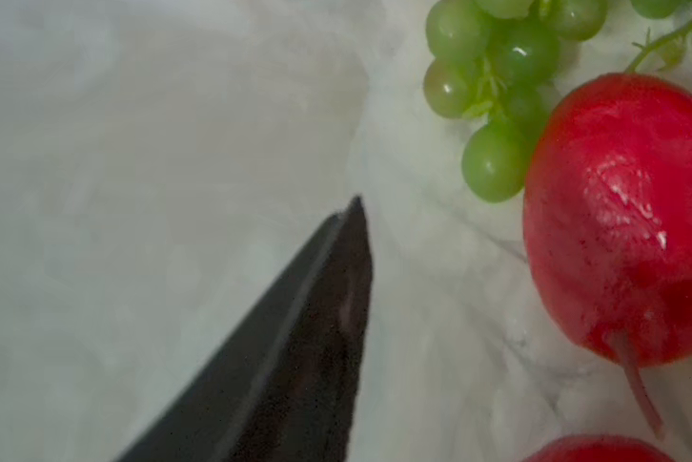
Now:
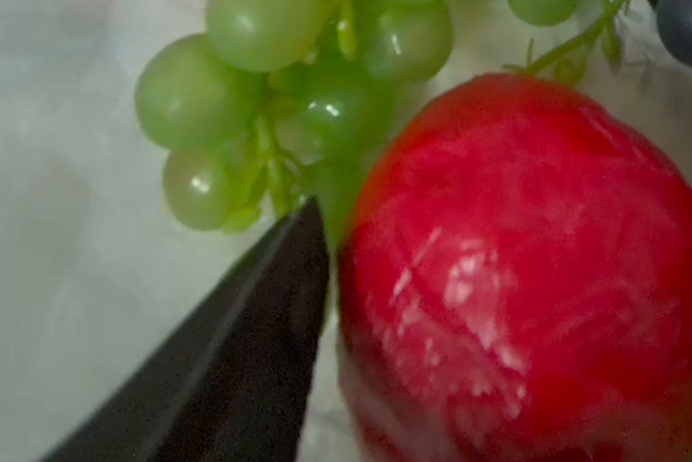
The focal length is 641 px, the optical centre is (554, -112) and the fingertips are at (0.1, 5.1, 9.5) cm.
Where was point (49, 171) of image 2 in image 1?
[350, 64]
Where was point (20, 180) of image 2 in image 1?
[336, 67]
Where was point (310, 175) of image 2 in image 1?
[511, 91]
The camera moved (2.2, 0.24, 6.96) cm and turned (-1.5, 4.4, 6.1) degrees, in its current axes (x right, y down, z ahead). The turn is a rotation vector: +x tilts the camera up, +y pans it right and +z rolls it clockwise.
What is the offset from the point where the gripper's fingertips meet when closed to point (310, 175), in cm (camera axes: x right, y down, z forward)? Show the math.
Same point in image 1: (511, 91)
Lens distortion: small
With the camera's turn undone = (511, 91) rotated by (1.5, -4.4, -6.1) degrees = (483, 80)
Shift in x = 483 - 310 = 173 px
Pixels from centre = 483 - 554 = -71 px
Depth = (focal length * move right - pixels from centre * move ahead) / shift = (641 * 2.2 - (-71) * 6.96) / 173 = (1410.2 - (-494.16)) / 173 = 1904.36 / 173 = 11.0 cm
Right of the camera ~ -4.2 cm
Down from the camera ~ 4.6 cm
Offset = (right, down, depth) - fingertips = (-4.2, 4.6, 11.0) - (0.1, 5.1, 9.5) = (-4.3, -0.5, 1.5) cm
Would the fingertips close on that exact spot? no
